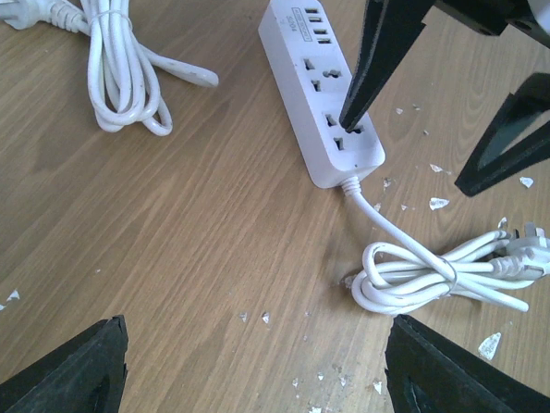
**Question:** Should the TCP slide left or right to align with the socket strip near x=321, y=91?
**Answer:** right

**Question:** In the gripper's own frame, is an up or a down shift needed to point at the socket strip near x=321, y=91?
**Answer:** up

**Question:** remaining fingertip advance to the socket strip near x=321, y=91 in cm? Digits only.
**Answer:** 20.9

